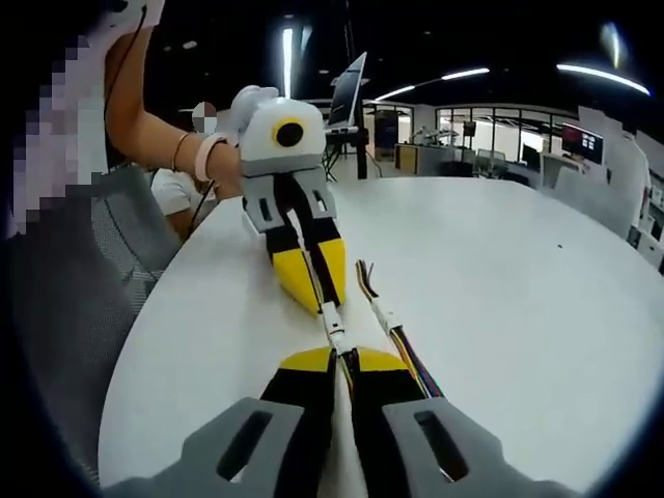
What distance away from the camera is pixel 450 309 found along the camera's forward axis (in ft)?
0.525

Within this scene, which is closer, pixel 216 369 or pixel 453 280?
pixel 216 369

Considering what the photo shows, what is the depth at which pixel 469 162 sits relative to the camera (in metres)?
3.990

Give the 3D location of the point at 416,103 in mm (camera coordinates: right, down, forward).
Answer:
(2283, -4452, 5086)

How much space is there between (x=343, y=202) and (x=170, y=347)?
0.376 m

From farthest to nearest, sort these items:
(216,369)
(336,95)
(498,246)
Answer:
(336,95)
(498,246)
(216,369)

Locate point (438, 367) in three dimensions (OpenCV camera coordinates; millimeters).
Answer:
(63, 72, 116)

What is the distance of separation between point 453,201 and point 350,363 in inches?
16.91

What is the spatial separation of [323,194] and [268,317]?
0.380 ft

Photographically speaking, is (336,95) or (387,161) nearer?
(336,95)

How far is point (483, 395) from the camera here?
0.090 m

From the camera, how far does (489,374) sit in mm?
102

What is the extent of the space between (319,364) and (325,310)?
6.0cm

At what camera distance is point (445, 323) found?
148mm

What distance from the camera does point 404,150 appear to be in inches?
174.76

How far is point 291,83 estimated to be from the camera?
4069mm

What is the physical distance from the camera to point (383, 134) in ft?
16.823

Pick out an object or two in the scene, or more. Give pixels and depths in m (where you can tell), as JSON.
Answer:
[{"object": "table", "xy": [499, 280], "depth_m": 0.184}, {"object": "wires", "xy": [390, 330]}, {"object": "connector", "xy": [333, 335], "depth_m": 0.139}]
